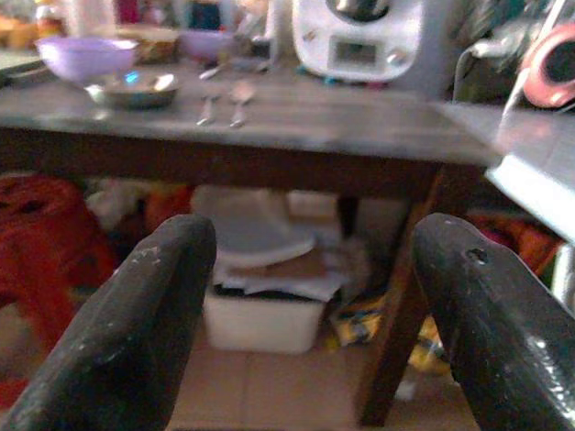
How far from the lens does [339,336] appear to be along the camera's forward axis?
96.0 cm

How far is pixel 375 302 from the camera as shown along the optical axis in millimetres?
934

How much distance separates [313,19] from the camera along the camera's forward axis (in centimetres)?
79.8

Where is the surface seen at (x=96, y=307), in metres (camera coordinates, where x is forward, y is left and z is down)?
(0.062, 0.032, 0.015)

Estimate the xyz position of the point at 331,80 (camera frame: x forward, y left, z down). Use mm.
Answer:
(810, -96, -295)

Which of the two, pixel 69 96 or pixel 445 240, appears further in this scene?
pixel 69 96

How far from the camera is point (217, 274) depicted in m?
0.866

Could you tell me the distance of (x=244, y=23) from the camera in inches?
37.78

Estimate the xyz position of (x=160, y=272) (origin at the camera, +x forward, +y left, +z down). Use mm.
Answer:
(69, 23, 11)

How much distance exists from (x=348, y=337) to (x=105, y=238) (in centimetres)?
63.5

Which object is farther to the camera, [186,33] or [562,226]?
[186,33]

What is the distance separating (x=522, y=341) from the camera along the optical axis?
0.060 m

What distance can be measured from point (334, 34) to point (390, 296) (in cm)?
55.9

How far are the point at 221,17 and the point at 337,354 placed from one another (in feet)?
3.097

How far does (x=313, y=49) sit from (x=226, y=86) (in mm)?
247

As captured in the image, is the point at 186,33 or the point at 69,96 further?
the point at 186,33

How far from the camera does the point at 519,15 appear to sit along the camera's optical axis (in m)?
0.790

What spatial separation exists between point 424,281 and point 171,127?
16.06 inches

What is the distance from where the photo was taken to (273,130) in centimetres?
46.4

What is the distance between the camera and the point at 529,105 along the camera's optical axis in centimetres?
76.3

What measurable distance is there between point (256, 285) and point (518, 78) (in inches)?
27.38

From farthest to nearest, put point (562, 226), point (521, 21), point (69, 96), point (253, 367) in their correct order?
point (253, 367) → point (521, 21) → point (69, 96) → point (562, 226)

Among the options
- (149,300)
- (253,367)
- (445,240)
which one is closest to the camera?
(149,300)
